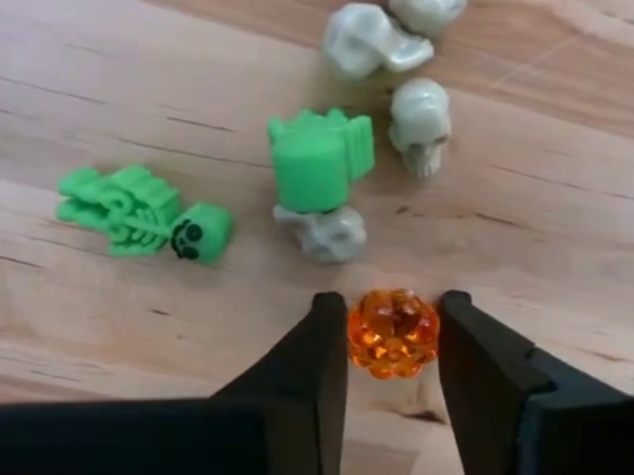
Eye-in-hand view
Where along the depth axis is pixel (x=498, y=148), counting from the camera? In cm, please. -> Approximately 8.7 cm
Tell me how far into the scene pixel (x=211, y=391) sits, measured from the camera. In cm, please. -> Approximately 12.0 cm
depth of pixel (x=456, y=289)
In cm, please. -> Approximately 10.2 cm
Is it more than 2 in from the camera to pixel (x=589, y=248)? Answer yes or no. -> Yes
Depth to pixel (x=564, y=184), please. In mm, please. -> Approximately 88 mm
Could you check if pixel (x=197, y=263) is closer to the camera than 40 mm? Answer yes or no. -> No
